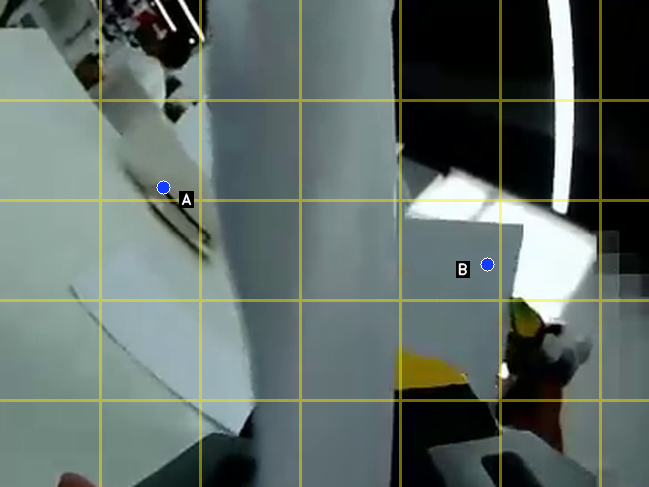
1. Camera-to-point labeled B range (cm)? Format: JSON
{"answer_cm": 31}
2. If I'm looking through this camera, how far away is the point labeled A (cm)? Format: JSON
{"answer_cm": 85}
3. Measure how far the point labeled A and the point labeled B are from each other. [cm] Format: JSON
{"answer_cm": 79}
